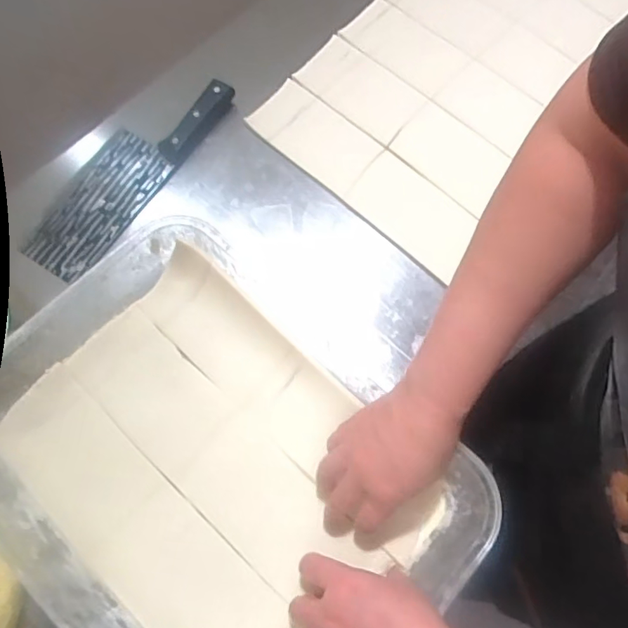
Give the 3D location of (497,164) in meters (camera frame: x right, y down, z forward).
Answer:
(0.199, -0.162, 0.543)

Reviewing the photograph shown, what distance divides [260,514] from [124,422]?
0.478ft

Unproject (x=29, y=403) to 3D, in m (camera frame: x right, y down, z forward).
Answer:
(-0.251, 0.079, 0.442)

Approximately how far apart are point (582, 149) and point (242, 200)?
1.156 ft

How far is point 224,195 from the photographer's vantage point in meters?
0.54

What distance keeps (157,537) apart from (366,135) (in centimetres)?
45.7

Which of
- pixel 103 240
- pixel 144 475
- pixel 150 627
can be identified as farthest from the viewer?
pixel 103 240

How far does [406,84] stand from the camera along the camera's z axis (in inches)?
23.34

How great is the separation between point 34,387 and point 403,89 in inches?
19.88

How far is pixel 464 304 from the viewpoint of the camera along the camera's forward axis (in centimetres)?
32.4

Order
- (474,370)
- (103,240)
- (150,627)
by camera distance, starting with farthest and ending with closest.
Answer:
(103,240) → (150,627) → (474,370)

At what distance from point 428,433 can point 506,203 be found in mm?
158

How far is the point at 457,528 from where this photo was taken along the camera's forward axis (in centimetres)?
40.0

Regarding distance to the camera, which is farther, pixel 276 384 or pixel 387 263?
pixel 387 263

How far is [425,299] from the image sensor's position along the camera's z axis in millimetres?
511

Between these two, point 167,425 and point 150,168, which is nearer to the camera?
point 167,425

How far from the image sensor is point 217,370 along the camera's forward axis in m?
0.47

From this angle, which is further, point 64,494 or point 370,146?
point 370,146

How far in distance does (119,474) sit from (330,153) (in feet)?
1.27

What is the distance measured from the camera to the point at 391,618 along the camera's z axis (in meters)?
0.32

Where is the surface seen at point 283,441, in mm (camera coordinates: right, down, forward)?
(-27, 114, 450)

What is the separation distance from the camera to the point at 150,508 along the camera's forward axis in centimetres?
42.0

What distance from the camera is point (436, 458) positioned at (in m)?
0.34
